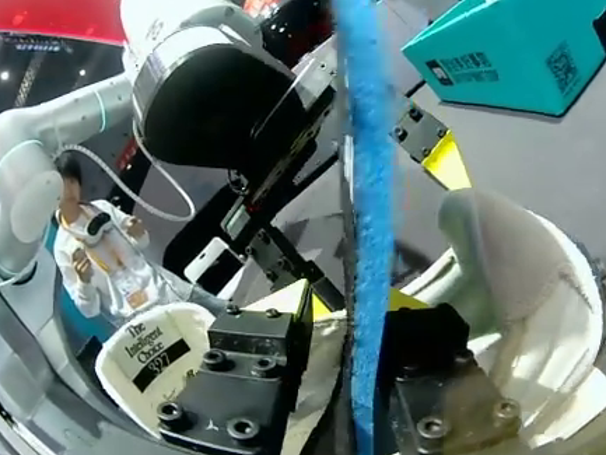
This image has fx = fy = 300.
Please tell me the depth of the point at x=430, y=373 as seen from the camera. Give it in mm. 66mm or so.
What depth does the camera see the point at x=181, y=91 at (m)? Roughly 0.11m from the viewpoint.
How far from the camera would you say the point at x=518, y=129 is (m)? Roughly 0.26m.
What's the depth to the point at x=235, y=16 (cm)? 17cm, roughly.
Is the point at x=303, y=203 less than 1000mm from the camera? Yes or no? yes
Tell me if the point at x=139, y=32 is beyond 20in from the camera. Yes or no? no
